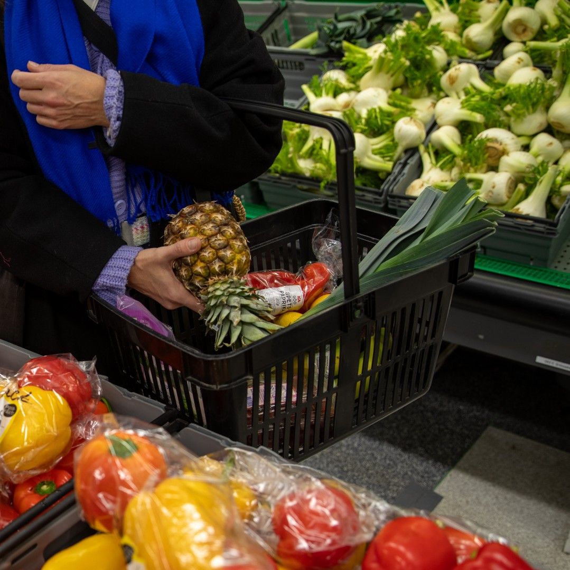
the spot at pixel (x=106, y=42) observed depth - 4.4 feet
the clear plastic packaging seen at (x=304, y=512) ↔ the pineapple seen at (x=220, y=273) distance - 1.4 feet
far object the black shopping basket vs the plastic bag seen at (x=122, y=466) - the black shopping basket
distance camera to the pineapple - 4.2 feet
